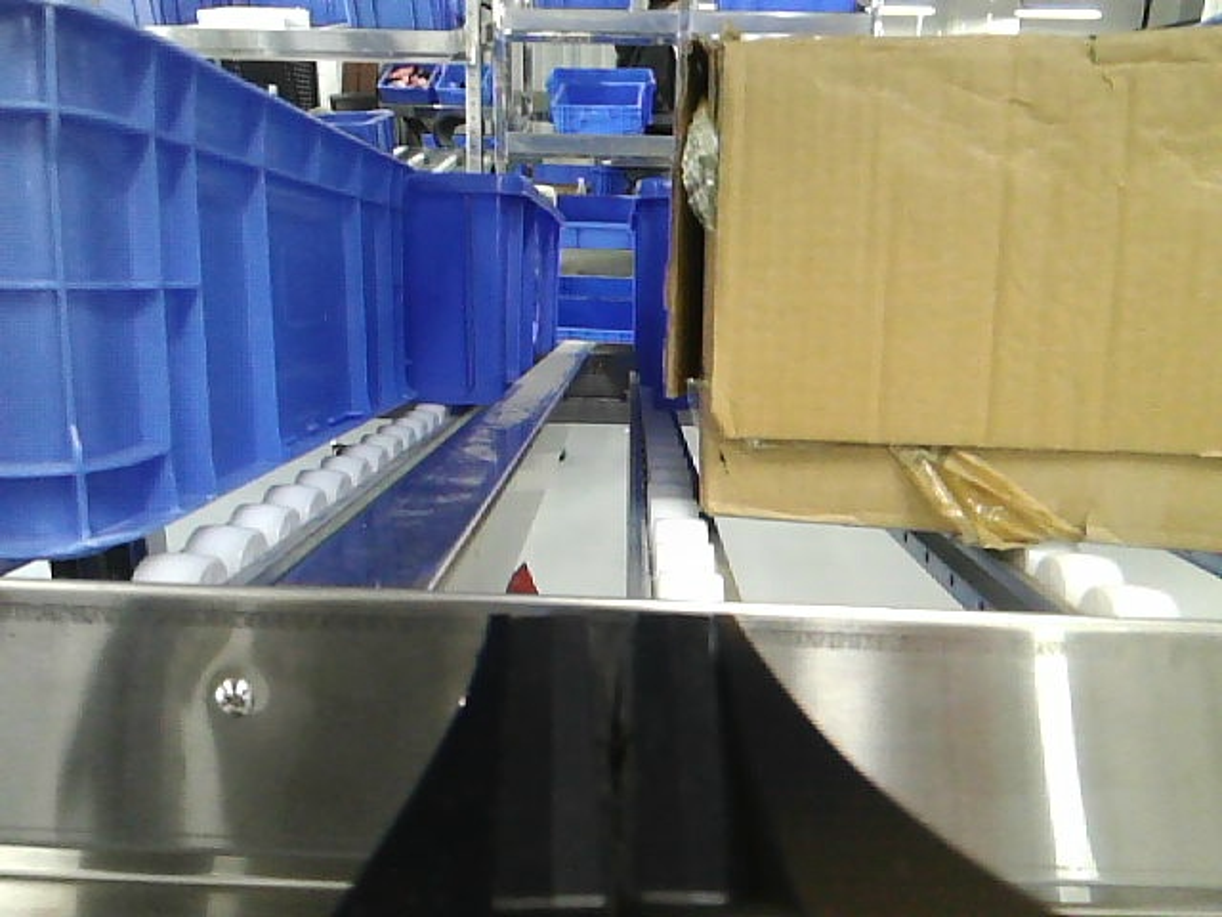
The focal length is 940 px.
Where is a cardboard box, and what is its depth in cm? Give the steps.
Pixel: (961, 253)
Edge pixels: (945, 39), (945, 528)
Apparent size = 528 − 39 = 489 px
Actual size ≈ 18.8 cm
Distance from the camera = focal length × actual size ÷ apparent size = 940 × 18.8 ÷ 489 = 36.1 cm
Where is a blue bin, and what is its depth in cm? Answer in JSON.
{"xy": [482, 230], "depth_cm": 69.2}
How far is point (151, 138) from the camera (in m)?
0.305
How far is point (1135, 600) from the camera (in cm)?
31.0
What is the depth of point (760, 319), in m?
0.375
